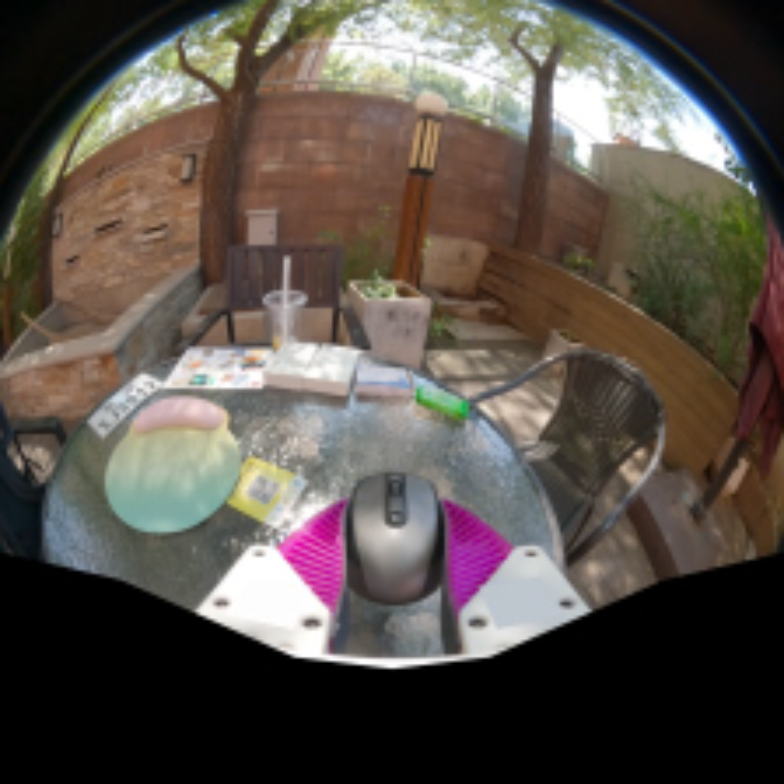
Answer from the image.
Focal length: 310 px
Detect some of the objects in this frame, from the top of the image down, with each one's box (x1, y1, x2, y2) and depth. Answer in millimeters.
- wooden lamp post: [392, 91, 448, 287], 1899 mm
- dark slatted chair: [186, 245, 368, 350], 1081 mm
- white square planter: [346, 280, 430, 368], 1841 mm
- clear plastic cup: [262, 290, 308, 350], 566 mm
- white square planter: [542, 329, 584, 378], 2326 mm
- white book: [301, 343, 360, 396], 523 mm
- white book: [262, 343, 318, 388], 511 mm
- colorful paper sheet: [164, 346, 273, 388], 529 mm
- dark slatted chair: [472, 350, 665, 564], 799 mm
- white book: [354, 364, 413, 399], 536 mm
- green plastic object: [416, 385, 469, 420], 515 mm
- green plastic object: [105, 427, 242, 536], 301 mm
- yellow packet: [228, 458, 304, 525], 334 mm

